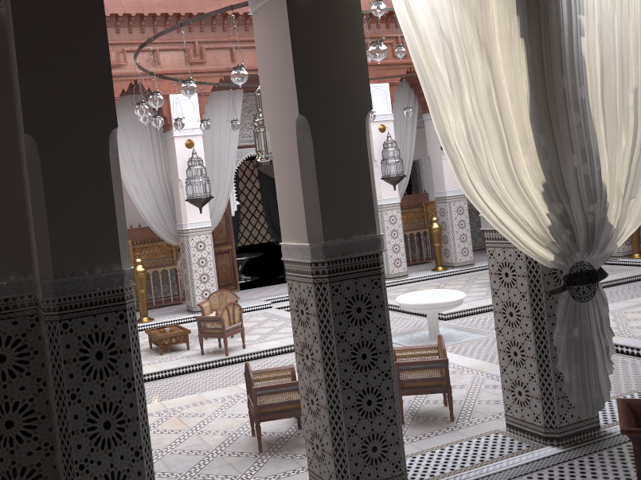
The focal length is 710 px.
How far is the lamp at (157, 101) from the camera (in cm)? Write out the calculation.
Edges: (155, 72), (157, 128)
Real size ≈ 35.4 cm
Apparent size = sqrt((157 - 155)^2 + (128 - 72)^2) = 56 px
Distance = focal length * real size / apparent size = 710 * 35.4 / 56 = 448.8 cm
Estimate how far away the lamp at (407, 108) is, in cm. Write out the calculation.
Edges: (404, 76), (405, 117)
Real size ≈ 33.6 cm
Apparent size = sqrt((405 - 404)^2 + (117 - 76)^2) = 41 px
Distance = focal length * real size / apparent size = 710 * 33.6 / 41 = 581.9 cm
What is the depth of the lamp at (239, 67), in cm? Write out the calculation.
Edges: (234, 14), (234, 84)
Real size ≈ 31.1 cm
Apparent size = 84 - 14 = 70 px
Distance = focal length * real size / apparent size = 710 * 31.1 / 70 = 315.4 cm
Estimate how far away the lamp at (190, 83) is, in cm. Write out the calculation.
Edges: (182, 26), (183, 95)
Real size ≈ 32.7 cm
Apparent size = sqrt((183 - 182)^2 + (95 - 26)^2) = 69 px
Distance = focal length * real size / apparent size = 710 * 32.7 / 69 = 336.5 cm
